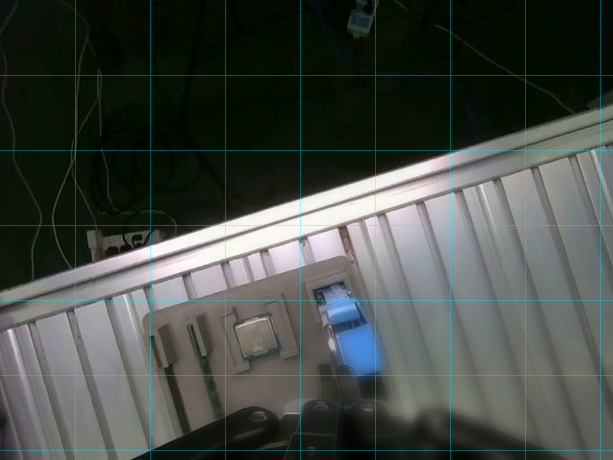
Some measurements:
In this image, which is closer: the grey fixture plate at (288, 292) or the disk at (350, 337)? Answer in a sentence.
The disk is closer to the camera.
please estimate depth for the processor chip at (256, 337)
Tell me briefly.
Approximately 0.35 meters.
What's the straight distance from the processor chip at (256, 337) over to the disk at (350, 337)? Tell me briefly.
Best guess: 0.16 meters.
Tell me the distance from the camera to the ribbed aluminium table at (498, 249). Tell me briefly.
Estimated at 0.37 meters.
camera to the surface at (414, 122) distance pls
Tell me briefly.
1.21 meters from the camera.
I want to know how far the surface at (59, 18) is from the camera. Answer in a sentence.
The depth is 1.22 meters.
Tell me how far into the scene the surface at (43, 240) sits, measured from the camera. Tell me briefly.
Estimated at 1.21 meters.
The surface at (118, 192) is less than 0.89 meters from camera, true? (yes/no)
no
